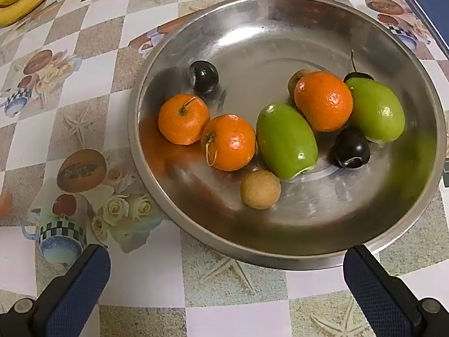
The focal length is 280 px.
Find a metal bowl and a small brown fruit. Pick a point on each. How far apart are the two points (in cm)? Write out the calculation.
Metal bowl: pixel (262, 38), depth ≈ 23.8 cm
Small brown fruit: pixel (260, 186), depth ≈ 16.8 cm
Difference across the image ≈ 13.4 cm
Depth difference = 23.8 − 16.8 = 7.0 cm
Straight-line distance = √(difference across the image² + depth difference²) = √(13.4² + 7.0²) = 15.1 cm
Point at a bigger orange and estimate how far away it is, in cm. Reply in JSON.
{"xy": [324, 101], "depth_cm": 15.8}
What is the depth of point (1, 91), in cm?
28.1
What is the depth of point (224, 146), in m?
0.169
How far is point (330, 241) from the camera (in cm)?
15.7
